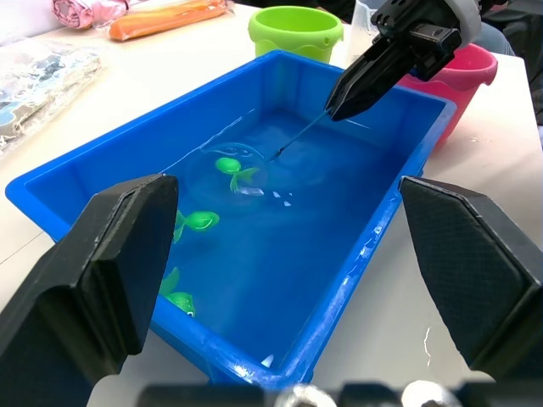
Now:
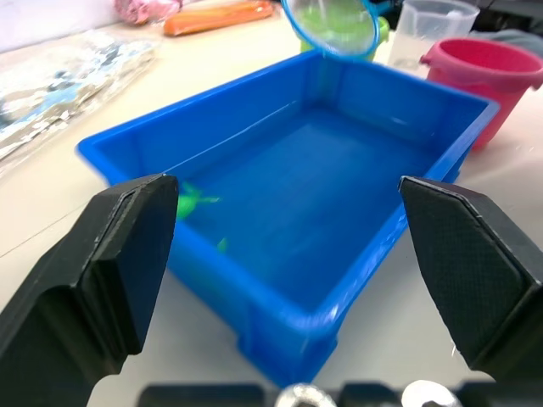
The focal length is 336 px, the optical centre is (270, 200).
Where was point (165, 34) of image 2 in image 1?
[111, 39]
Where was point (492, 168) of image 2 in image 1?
[454, 165]
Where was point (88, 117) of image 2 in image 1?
[28, 141]
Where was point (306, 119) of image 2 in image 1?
[267, 127]
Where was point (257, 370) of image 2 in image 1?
out of view
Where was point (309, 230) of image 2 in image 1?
[277, 251]
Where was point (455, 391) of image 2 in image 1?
on the gripper
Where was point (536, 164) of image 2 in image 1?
[495, 157]
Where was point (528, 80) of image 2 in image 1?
[480, 77]
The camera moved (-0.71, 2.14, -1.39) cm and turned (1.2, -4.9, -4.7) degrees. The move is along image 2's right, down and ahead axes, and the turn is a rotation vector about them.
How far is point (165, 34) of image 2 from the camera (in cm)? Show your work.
Match in image 1: (111, 39)
Lens distortion: small
Without the rotation = (111, 39) rotated by (-1.2, 4.9, 4.7) degrees = (159, 42)
Disparity in y = 42 - 34 = 8 px, too small to triangulate
Depth by eye ≈ 63.1 cm
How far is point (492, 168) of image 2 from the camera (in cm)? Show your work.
Match in image 1: (454, 165)
Lens distortion: small
Without the rotation = (454, 165) rotated by (-1.2, 4.9, 4.7) degrees = (495, 188)
Disparity in y = 188 - 168 = 20 px
Pixels from centre = 188 - 200 = -12 px
Depth = (focal length * move down - pixels from centre * move ahead) / disparity = (336 * 2.14 - (-12) * (-1.39)) / 20 = (719.04 - 16.68) / 20 = 702.36 / 20 = 35.1 cm
